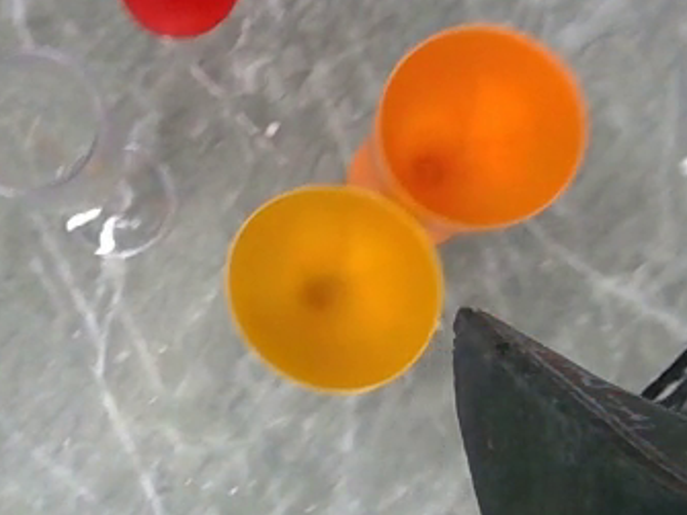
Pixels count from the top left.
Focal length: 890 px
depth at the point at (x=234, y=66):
20.5 in
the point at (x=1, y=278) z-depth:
19.7 in
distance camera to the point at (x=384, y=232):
15.2 in
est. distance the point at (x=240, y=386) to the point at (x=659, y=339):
9.5 in
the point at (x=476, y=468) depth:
5.6 in
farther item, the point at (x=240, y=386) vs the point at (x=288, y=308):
The point at (x=240, y=386)
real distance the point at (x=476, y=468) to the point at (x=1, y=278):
16.6 in
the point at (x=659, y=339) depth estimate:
21.0 in
